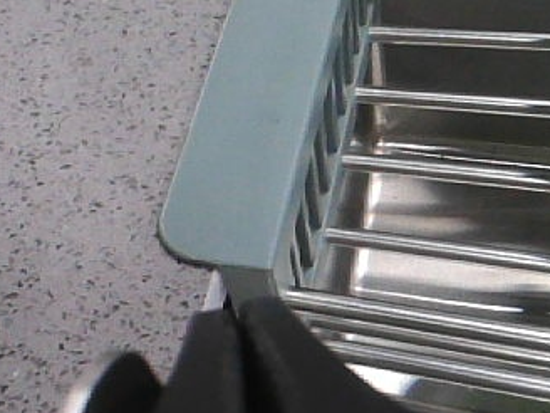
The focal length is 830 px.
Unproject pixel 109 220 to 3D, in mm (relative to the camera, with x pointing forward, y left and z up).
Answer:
(258, 51, -4)

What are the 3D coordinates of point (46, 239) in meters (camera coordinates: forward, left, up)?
(0.256, 0.071, -0.010)

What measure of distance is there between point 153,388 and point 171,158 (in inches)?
6.36

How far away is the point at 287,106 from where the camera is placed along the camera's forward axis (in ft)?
0.88

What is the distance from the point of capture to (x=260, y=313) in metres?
0.11

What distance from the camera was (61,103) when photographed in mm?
289

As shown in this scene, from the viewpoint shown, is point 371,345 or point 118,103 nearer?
point 371,345

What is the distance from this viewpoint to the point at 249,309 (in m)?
0.11

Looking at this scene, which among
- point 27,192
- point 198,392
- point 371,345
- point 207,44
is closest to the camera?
point 198,392

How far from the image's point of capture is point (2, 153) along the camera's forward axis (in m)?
0.28

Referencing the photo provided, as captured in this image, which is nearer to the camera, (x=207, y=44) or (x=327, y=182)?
(x=327, y=182)

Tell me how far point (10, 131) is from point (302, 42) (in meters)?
0.10

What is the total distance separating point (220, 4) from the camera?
0.31 metres

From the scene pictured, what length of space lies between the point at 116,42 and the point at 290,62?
6.9 centimetres

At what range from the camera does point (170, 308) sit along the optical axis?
0.781ft

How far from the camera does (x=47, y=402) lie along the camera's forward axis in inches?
8.89

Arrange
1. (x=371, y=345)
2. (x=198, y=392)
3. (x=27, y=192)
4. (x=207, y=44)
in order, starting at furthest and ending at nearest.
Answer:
(x=207, y=44)
(x=27, y=192)
(x=371, y=345)
(x=198, y=392)

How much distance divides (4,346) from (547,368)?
147mm

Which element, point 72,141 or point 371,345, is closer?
point 371,345

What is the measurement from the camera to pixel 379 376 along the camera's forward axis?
0.25 m

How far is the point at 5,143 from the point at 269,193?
0.10 metres

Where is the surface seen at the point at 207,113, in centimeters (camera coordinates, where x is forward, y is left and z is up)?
(27.1, 2.2, 3.0)

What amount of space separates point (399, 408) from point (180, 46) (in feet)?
0.76
